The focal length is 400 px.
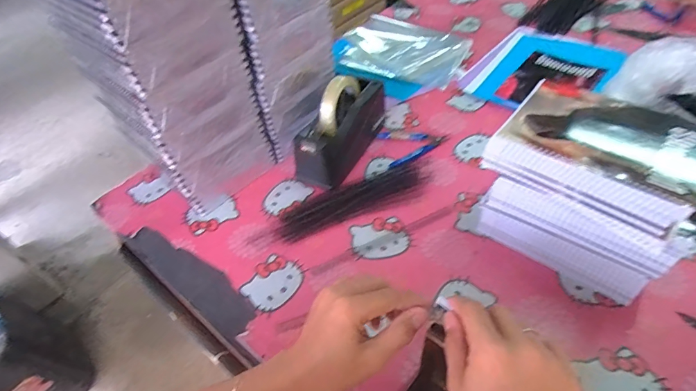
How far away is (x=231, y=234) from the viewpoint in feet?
2.038

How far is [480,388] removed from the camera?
0.275 meters

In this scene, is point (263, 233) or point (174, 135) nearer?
point (174, 135)

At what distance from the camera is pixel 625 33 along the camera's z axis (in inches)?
36.56

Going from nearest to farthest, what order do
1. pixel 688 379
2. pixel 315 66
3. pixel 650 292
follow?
pixel 688 379
pixel 650 292
pixel 315 66

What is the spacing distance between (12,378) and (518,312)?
4.564 ft

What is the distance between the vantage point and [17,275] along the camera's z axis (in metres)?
1.355

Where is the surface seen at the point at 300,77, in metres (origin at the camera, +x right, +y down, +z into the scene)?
(-0.078, -0.193, 0.653)

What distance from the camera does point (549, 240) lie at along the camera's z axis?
513mm

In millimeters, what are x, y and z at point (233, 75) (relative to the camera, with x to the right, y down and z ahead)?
(-160, -168, 559)

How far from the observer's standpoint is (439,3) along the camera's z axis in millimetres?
1120

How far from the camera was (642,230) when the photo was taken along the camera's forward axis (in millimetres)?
414

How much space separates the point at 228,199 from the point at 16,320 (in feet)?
3.563

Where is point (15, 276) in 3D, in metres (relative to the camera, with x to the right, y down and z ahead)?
(-1.124, 0.273, 1.349)

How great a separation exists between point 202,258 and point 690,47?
2.896 feet

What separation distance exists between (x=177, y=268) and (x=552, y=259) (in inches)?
20.84

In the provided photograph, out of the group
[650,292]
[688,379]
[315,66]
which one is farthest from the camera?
[315,66]

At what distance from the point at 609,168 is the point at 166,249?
1.967 ft

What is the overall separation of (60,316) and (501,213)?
1711 mm

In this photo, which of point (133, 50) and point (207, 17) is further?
point (207, 17)

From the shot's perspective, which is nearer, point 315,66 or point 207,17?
point 207,17

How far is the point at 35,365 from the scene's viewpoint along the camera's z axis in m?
1.187

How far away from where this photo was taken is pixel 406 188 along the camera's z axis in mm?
645
